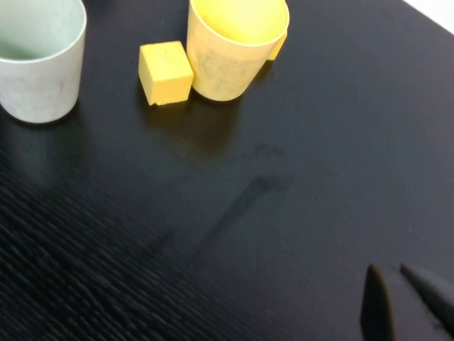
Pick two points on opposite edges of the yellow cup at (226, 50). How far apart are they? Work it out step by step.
Physical size ≈ 7.4 cm
Edge pixels: (186, 50), (272, 50)
Apparent size = 272 - 186 = 86 px
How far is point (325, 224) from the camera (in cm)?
36.9
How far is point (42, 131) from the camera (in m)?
0.340
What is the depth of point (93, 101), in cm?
36.4
